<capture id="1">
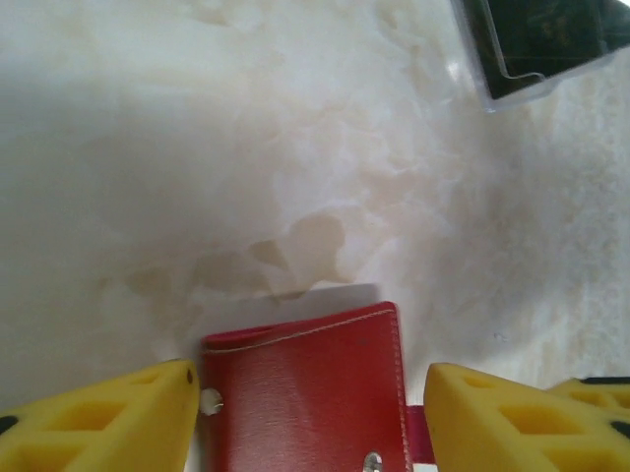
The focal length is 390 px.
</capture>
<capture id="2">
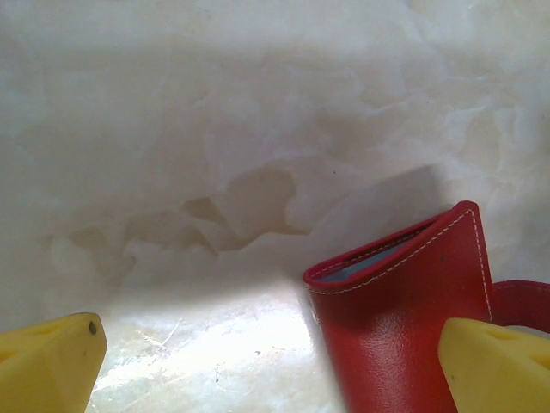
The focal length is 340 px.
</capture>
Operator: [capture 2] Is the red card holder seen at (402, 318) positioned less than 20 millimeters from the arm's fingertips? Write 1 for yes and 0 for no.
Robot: 0
